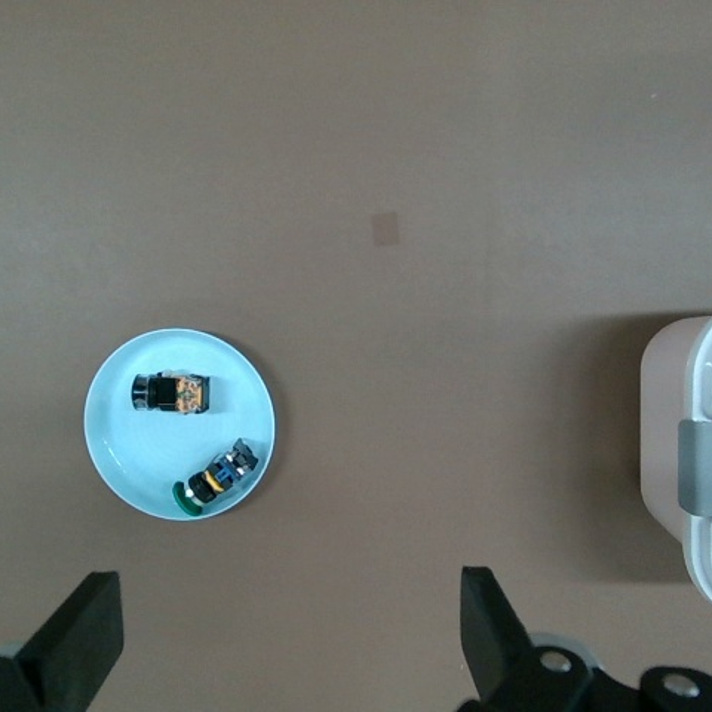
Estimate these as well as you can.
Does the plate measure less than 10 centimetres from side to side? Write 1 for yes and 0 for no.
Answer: 0
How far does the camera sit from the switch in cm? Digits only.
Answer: 53.4
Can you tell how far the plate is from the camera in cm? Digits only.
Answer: 56.8
